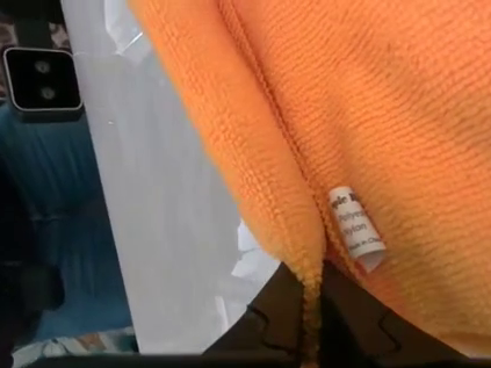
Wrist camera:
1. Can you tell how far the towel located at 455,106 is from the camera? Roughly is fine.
roughly 9 centimeters
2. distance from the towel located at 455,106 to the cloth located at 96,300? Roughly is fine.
roughly 89 centimeters
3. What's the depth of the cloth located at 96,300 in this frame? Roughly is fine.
roughly 83 centimeters
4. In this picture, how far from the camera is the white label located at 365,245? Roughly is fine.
roughly 10 centimeters
